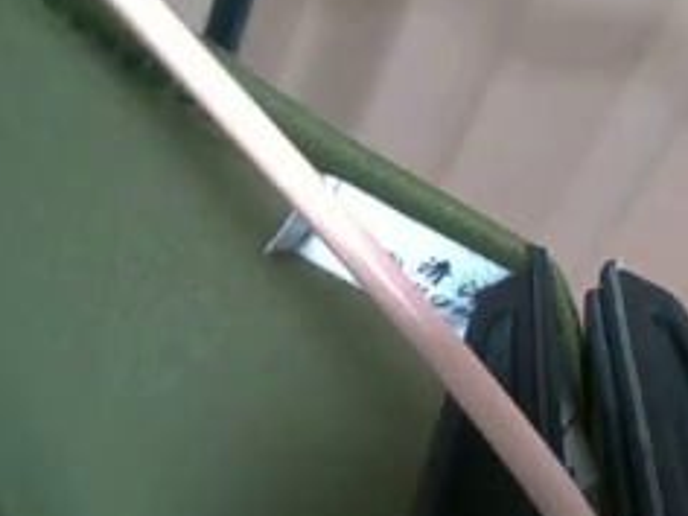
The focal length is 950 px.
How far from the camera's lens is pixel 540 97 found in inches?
35.21

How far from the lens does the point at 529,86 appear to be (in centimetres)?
88.7

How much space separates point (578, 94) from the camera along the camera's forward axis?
89.6 cm

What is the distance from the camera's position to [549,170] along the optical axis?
94.9 cm

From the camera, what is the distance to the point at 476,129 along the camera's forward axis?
0.915 m

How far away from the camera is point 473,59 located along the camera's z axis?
0.867 metres

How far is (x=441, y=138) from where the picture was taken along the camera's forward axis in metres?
0.918
